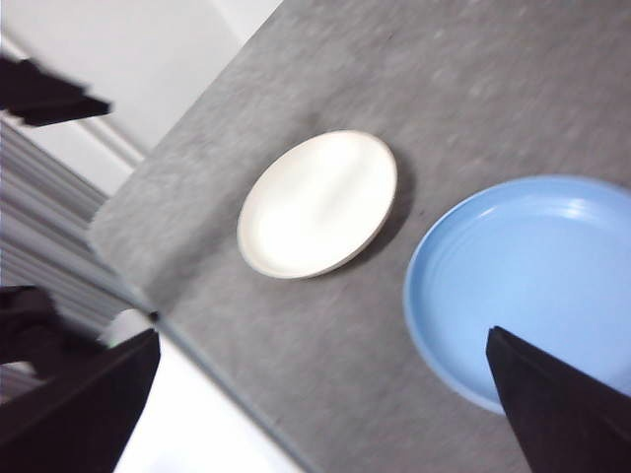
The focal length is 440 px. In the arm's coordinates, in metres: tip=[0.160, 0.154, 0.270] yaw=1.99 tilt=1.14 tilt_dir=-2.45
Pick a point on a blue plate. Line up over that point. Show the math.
Blue plate: at (532, 286)
Going straight down, the gripper lands: below the picture
Offset right in the picture ≈ 0.050 m
Offset up in the picture ≈ 0.140 m
Picture right, in the arm's axes = (cos(yaw), sin(yaw)) = (cos(1.99), sin(1.99)) = (-0.407, 0.913)
Picture up, in the arm's axes = (-sin(yaw), cos(yaw)) = (-0.913, -0.407)
Move = offset right · picture right + offset up · picture up = 0.050 · (-0.407, 0.913) + 0.140 · (-0.913, -0.407) = (-0.148, -0.011) m
New position = tip + move = (0.160, 0.154) + (-0.148, -0.011) = (0.012, 0.143) m
Distance to move = √((-0.148)² + (-0.011)²) = 0.148 m
Lined up before moving (within 0.02 m)? 0.148 ≥ 0.02, so no
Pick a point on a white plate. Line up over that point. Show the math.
White plate: at (317, 202)
Going straight down, the gripper lands: below the picture
Offset right in the picture ≈ -0.140 m
Offset up in the picture ≈ 0.308 m
Picture right, in the arm's axes = (cos(yaw), sin(yaw)) = (cos(1.99), sin(1.99)) = (-0.407, 0.913)
Picture up, in the arm's axes = (-sin(yaw), cos(yaw)) = (-0.913, -0.407)
Move = offset right · picture right + offset up · picture up = -0.140 · (-0.407, 0.913) + 0.308 · (-0.913, -0.407) = (-0.224, -0.253) m
New position = tip + move = (0.160, 0.154) + (-0.224, -0.253) = (-0.064, -0.099) m
Distance to move = √((-0.224)² + (-0.253)²) = 0.338 m
Lined up before moving (within 0.02 m)? 0.338 ≥ 0.02, so no
